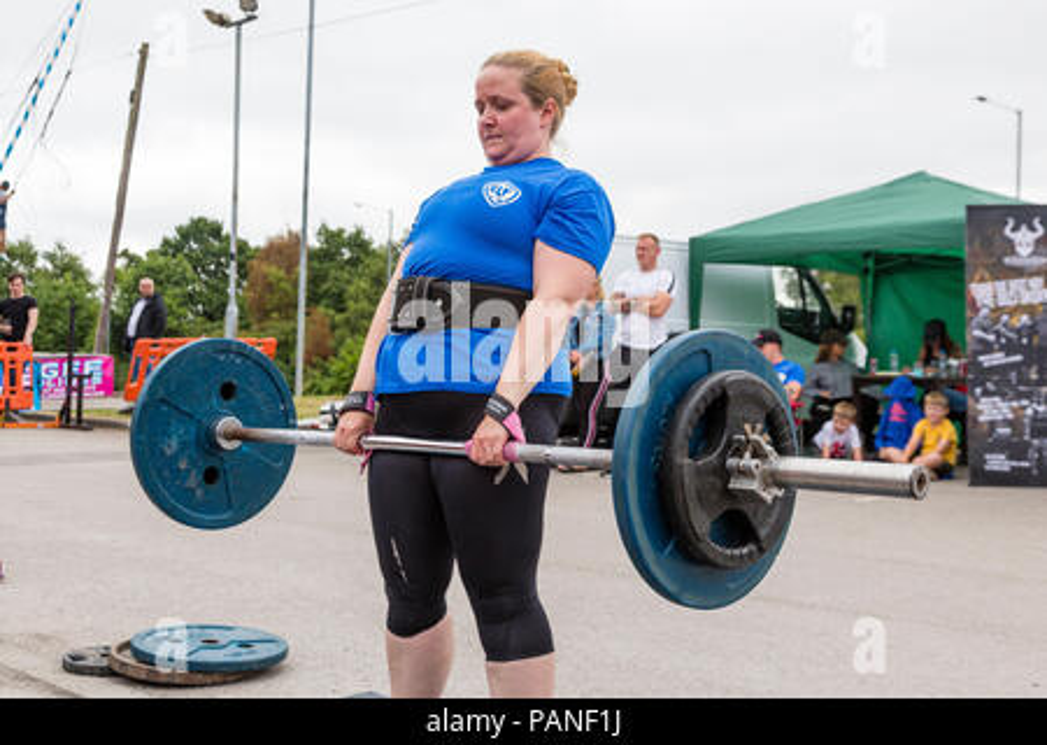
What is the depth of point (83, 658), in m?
3.752
